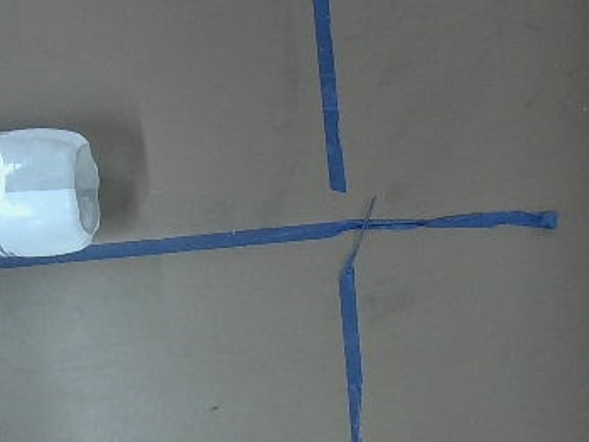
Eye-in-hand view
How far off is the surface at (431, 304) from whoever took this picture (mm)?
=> 503 mm
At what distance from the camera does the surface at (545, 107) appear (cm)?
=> 50.1 cm
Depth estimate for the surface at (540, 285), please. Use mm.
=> 503 mm
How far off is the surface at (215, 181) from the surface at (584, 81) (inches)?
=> 9.5 in
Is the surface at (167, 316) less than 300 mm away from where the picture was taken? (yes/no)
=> no
